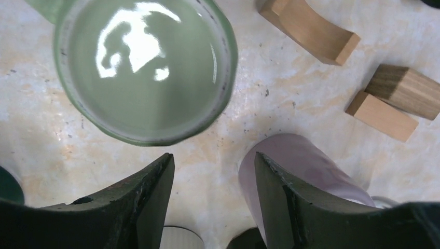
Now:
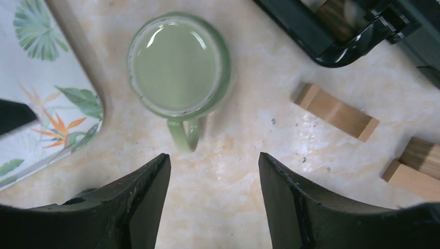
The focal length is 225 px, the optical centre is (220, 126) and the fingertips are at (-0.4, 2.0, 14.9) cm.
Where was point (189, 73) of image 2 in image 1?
out of view
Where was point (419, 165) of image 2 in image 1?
[390, 93]
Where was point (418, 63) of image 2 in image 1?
out of view
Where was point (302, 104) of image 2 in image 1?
[269, 15]
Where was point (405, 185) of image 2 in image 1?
[368, 118]
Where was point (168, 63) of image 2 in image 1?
out of view
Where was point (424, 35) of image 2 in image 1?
out of view
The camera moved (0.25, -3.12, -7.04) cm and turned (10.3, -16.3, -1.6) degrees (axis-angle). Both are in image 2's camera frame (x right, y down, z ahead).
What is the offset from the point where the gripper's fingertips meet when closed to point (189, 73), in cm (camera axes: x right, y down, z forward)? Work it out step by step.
Match in image 1: out of view, so can't triangulate
Depth ≈ 16.4 cm
Right of the camera = (x − centre x) × depth ÷ focal length = (189 − 220) × 16.4 ÷ 225 = -2.3 cm
Down from the camera = (y − centre y) × depth ÷ focal length = (73 − 126) × 16.4 ÷ 225 = -3.9 cm
From the fingertips = (right, down, depth) − fingertips = (-2.3, -3.9, 16.4) − (-0.4, 2.0, 14.9) = (-1.9, -5.9, 1.5) cm
Between the fingers? no
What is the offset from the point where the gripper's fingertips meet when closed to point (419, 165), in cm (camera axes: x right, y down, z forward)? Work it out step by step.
Match in image 1: (390, 93)
Lens distortion: small
Without the rotation = (390, 93) rotated by (-10.3, 16.3, 1.6) degrees = (520, 137)
Parallax in x = 520 − 419 = 101 px
Pixels from centre = 520 − 220 = 300 px
Depth = (focal length × move right − pixels from centre × move ahead) ÷ parallax = (225 × 0.25 − 300 × (-7.04)) ÷ 101 = (56.25 − (-2112)) ÷ 101 = 2168.25 ÷ 101 = 21.5 cm
Right of the camera ≈ 19.3 cm
Down from the camera ≈ 3.8 cm
From the fingertips = (right, down, depth) − fingertips = (19.3, 3.8, 21.5) − (-0.4, 2.0, 14.9) = (19.7, 1.8, 6.6) cm
Between the fingers? no
